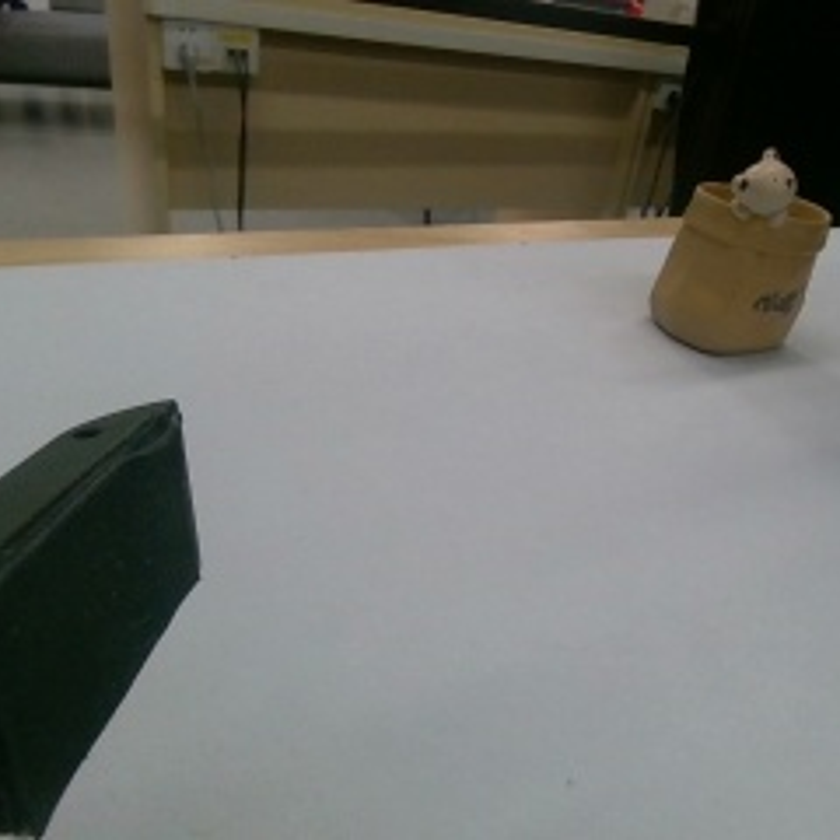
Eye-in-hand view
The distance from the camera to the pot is 395 mm.
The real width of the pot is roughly 75 mm.
